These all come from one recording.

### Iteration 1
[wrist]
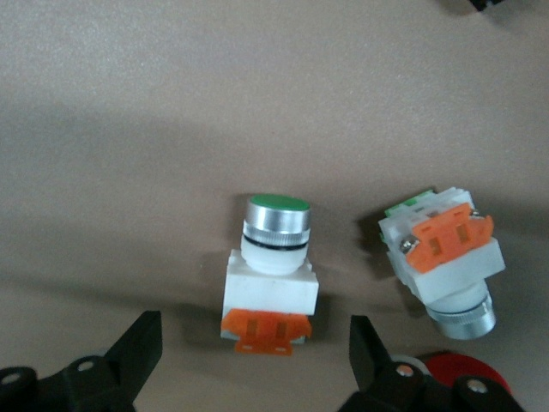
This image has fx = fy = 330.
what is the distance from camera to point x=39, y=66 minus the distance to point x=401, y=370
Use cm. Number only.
2.7

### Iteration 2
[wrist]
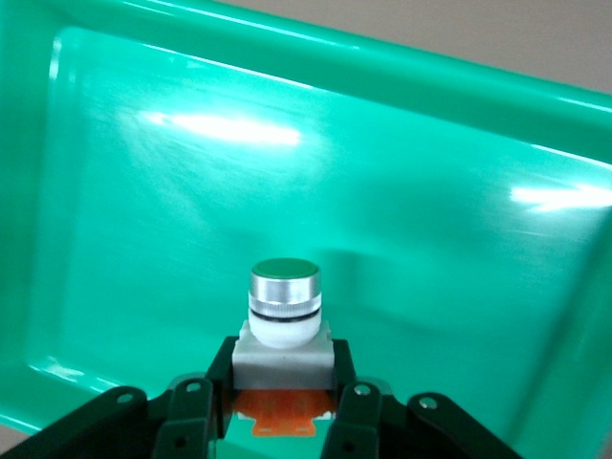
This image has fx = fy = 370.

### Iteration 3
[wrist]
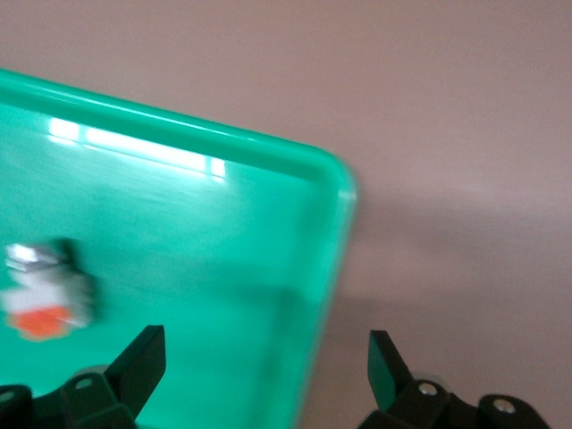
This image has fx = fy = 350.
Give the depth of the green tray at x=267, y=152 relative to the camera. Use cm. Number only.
22.0

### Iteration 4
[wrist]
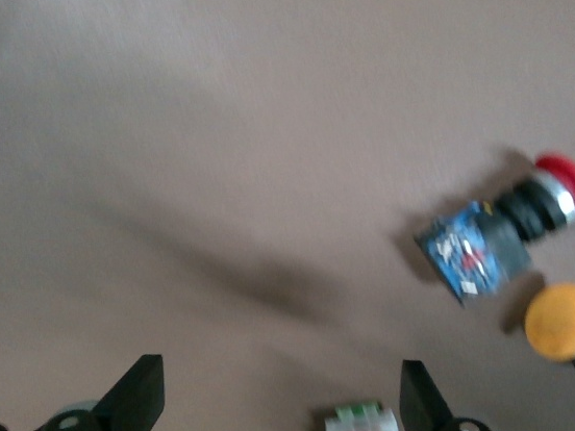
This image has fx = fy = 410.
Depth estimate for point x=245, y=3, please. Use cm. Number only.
19.0
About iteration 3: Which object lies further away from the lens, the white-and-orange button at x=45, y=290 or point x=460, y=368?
point x=460, y=368

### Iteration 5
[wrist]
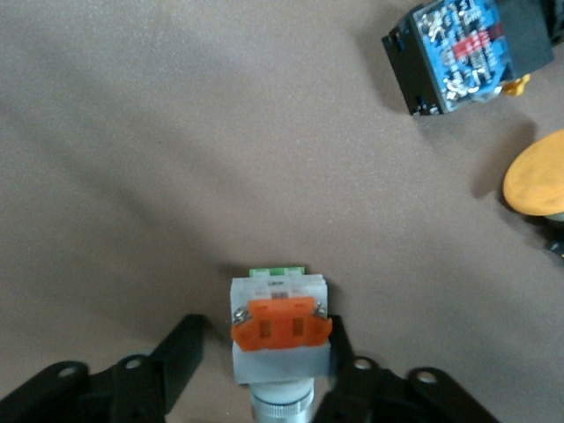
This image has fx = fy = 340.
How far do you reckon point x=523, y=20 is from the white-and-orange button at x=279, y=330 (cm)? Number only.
12.6
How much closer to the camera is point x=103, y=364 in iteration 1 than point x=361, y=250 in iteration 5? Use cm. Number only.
4.0
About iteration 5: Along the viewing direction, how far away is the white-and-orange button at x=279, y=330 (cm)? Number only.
12.0
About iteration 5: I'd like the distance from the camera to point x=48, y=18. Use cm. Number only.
11.8
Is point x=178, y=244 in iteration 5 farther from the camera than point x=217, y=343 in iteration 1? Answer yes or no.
no
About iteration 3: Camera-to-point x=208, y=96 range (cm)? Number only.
23.6
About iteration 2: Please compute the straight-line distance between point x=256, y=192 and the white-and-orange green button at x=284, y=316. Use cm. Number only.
8.4
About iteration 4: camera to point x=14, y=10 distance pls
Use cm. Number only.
19.3
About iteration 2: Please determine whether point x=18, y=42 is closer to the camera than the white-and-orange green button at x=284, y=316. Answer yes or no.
no
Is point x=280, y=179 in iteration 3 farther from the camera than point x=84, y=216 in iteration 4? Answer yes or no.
yes
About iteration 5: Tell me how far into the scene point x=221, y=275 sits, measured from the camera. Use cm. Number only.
14.5
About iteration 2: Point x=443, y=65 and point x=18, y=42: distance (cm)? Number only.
21.0
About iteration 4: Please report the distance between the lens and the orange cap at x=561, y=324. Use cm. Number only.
18.6
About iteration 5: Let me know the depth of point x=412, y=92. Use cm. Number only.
12.5
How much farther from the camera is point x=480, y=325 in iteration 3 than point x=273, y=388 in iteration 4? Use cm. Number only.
3.7
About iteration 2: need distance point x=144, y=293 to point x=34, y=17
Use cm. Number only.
15.6
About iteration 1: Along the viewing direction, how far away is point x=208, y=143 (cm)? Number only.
14.3
